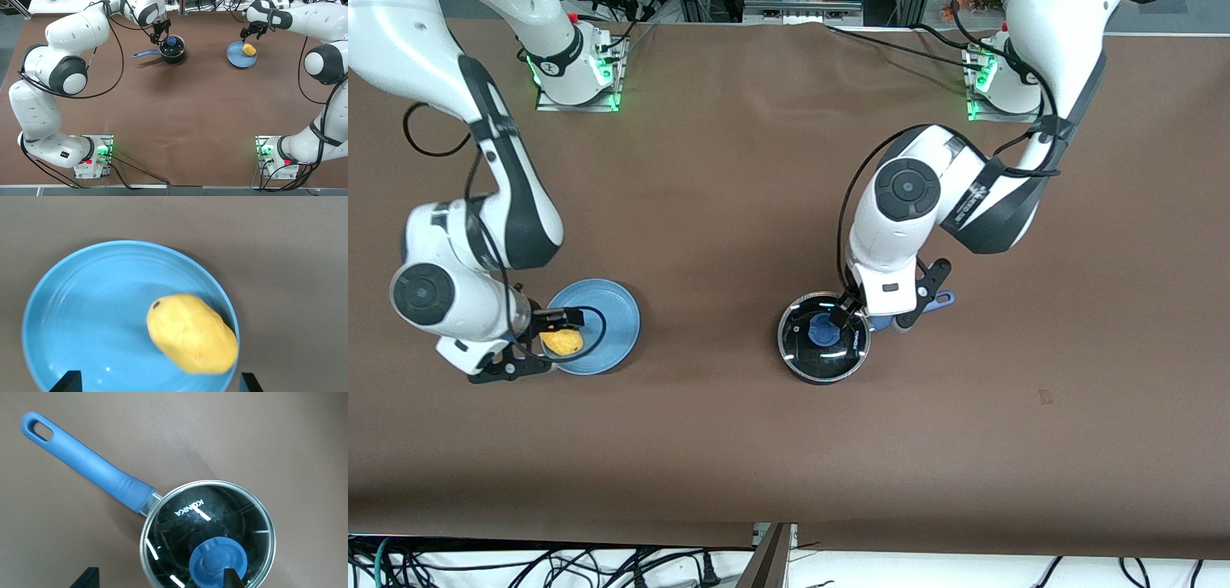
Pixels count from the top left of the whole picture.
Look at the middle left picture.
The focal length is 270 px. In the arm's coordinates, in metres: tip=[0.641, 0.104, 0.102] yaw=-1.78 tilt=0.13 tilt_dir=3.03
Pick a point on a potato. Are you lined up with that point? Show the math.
Potato: pixel (192, 333)
Where the gripper would land: (165, 340)
Error right in the image ≈ 0.021 m
Error up in the image ≈ 0.006 m
Image right, in the arm's axes = (cos(yaw), sin(yaw)) = (cos(-1.78), sin(-1.78)) = (-0.208, -0.978)
Image up, in the arm's axes = (-sin(yaw), cos(yaw)) = (0.978, -0.208)
Move = error right · image right + error up · image up = 0.021 · (-0.208, -0.978) + 0.006 · (0.978, -0.208) = (0.001, -0.022) m
Target = tip + move = (0.641, 0.104) + (0.001, -0.022) = (0.642, 0.082) m
Length of the move = √(0.001² + (-0.022)²) = 0.022 m
Lined up (within 0.02 m)? 0.022 ≥ 0.02, so no
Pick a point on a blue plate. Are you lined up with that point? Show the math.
Blue plate: pixel (76, 320)
Where the gripper would land: (165, 340)
Error right in the image ≈ -0.088 m
Error up in the image ≈ -0.001 m
Image right, in the arm's axes = (cos(yaw), sin(yaw)) = (cos(-1.78), sin(-1.78)) = (-0.208, -0.978)
Image up, in the arm's axes = (-sin(yaw), cos(yaw)) = (0.978, -0.208)
Move = error right · image right + error up · image up = -0.088 · (-0.208, -0.978) + (-0.001) · (0.978, -0.208) = (0.017, 0.086) m
Target = tip + move = (0.641, 0.104) + (0.017, 0.086) = (0.658, 0.190) m
Length of the move = √(0.017² + 0.086²) = 0.088 m
Lined up (within 0.02 m)? 0.088 ≥ 0.02, so no
